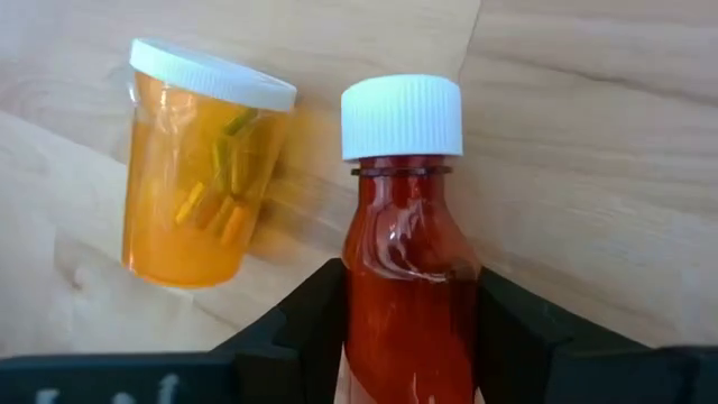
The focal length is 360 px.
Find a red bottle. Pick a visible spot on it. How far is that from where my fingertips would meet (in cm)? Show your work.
Where the fingertips would meet: at (395, 269), depth: about 11.0 cm
Red bottle: at (410, 262), depth: about 7.4 cm
Forward = object depth - fingertip depth = 7.4 - 11.0 = -3.6 cm
Right of the fingertips: about 0.0 cm
Down from the fingertips: about -0.8 cm
Total distance = sqrt(forward^2 + right^2 + down^2) = sqrt((-3.6)^2 + 0.0^2 + (-0.8)^2) = 3.7 cm
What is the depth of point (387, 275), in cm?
7.5
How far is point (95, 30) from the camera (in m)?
0.13
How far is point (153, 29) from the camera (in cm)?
12.1
